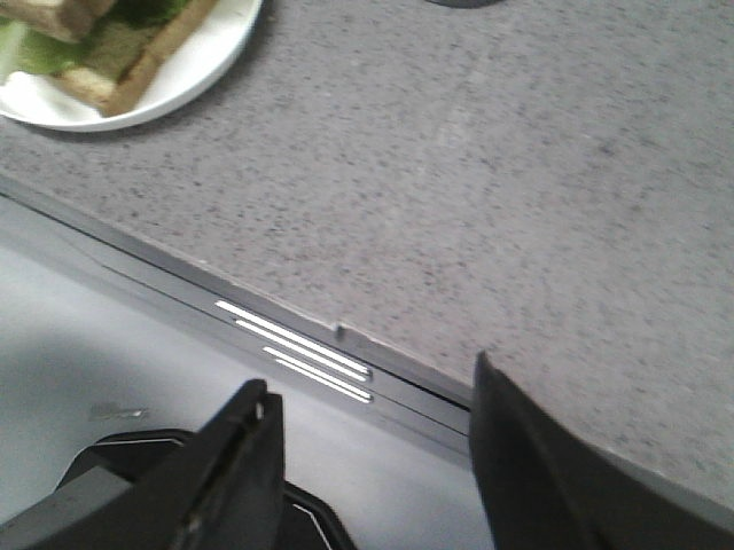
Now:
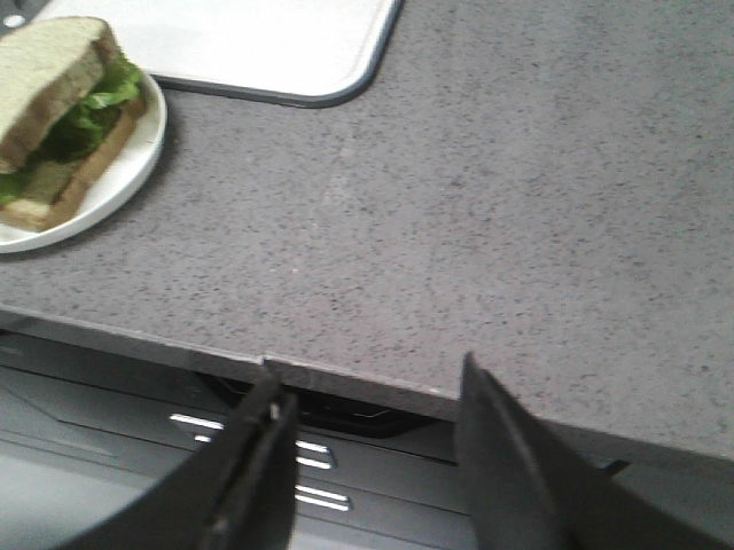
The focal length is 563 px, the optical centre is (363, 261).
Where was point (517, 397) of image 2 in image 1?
[624, 441]
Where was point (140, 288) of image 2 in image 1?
[209, 207]
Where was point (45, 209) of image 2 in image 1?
[109, 87]
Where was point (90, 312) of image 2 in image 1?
[150, 225]
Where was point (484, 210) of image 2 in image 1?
[634, 194]
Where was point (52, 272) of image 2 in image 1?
[111, 164]
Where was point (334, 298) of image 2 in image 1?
[429, 270]
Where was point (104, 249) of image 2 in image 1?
[173, 148]
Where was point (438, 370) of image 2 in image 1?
[536, 387]
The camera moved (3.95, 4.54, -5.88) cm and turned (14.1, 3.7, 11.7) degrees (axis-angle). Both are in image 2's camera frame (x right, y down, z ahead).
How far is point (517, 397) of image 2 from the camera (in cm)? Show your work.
In image 1: (624, 441)
Lens distortion: small
With the camera's turn undone = (624, 441) rotated by (-14.1, -3.7, -11.7) degrees = (653, 540)
Disparity in y = 540 − 397 = 143 px
Pixels from centre = 540 − 261 = 279 px
Depth = (focal length × move down − pixels from centre × move ahead) / disparity = (563 × 4.54 − 279 × (-5.88)) / 143 = (2556.02 − (-1640.52)) / 143 = 4196.54 / 143 = 29.3 cm
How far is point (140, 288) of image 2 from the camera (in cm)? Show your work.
In image 1: (209, 207)
Lens distortion: small
With the camera's turn undone = (209, 207) rotated by (-14.1, -3.7, -11.7) degrees = (173, 383)
Disparity in y = 383 − 288 = 95 px
Pixels from centre = 383 − 261 = 122 px
Depth = (focal length × move down − pixels from centre × move ahead) / disparity = (563 × 4.54 − 122 × (-5.88)) / 95 = (2556.02 − (-717.36)) / 95 = 3273.38 / 95 = 34.5 cm
